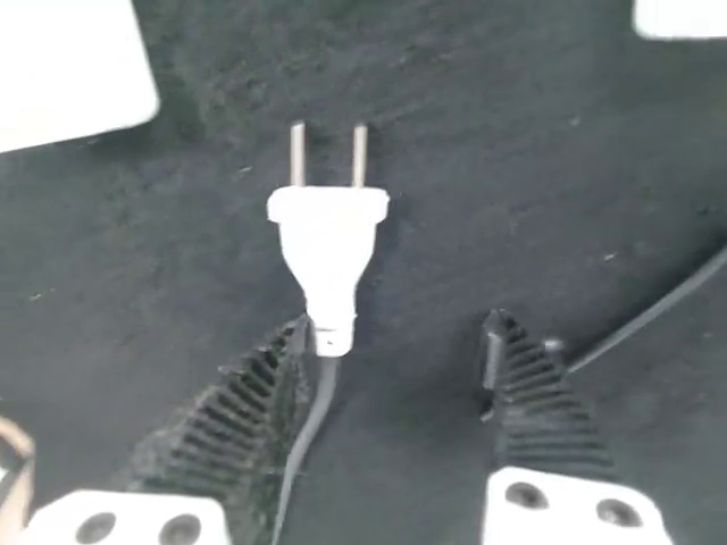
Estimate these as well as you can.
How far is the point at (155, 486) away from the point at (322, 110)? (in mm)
Approximately 75 mm.

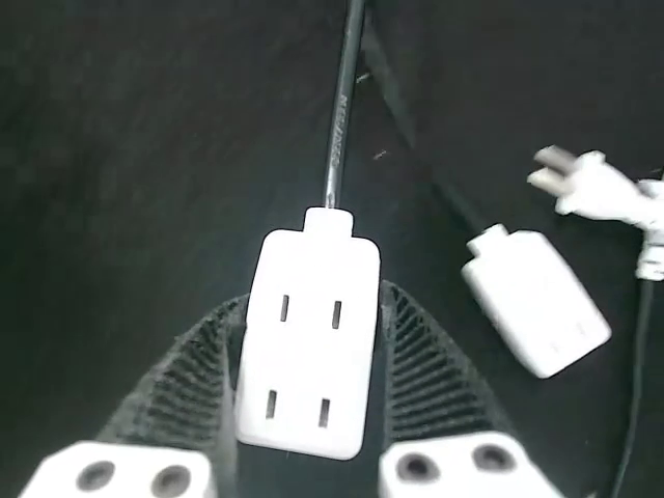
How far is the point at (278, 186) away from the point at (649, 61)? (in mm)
Approximately 154 mm.

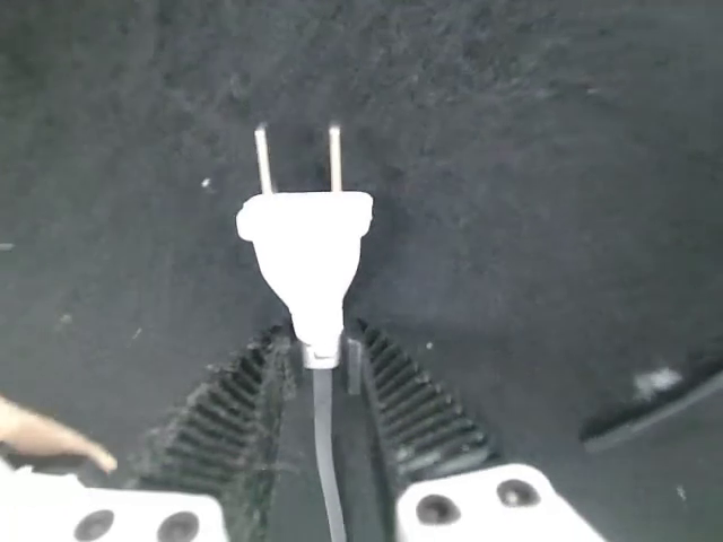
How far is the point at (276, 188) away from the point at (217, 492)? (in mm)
Approximately 59 mm.

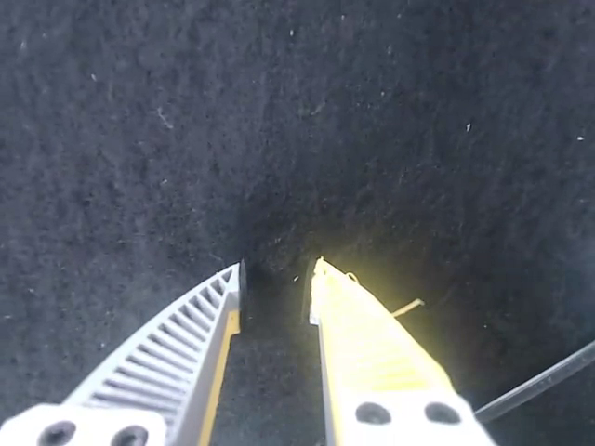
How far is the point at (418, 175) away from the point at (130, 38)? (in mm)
Approximately 85 mm.

